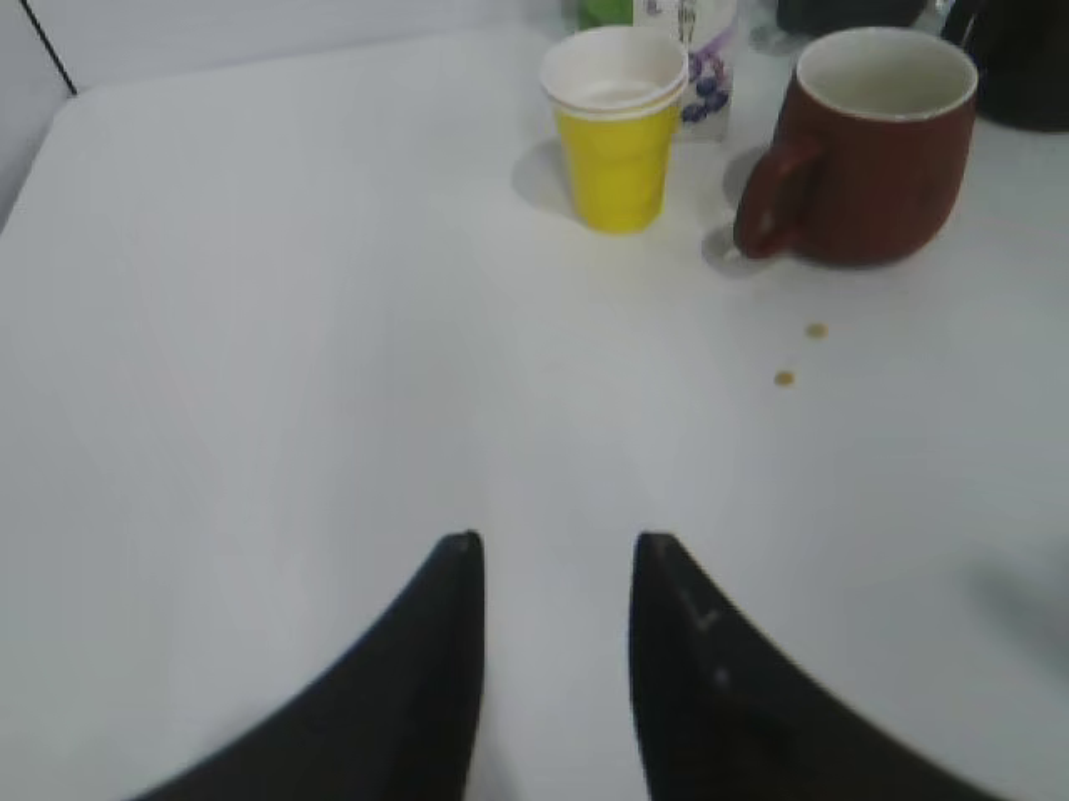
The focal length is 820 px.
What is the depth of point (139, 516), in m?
0.353
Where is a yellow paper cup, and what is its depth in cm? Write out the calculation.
Pixel: (613, 82)
Edges: (556, 118), (670, 137)
Apparent size = √((670 - 556)² + (137 - 118)²) = 116 px
Physical size ≈ 5.6 cm
Distance from the camera = focal length · physical size / apparent size = 820 · 5.6 / 116 = 39.6 cm
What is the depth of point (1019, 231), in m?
0.416
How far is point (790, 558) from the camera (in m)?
0.310
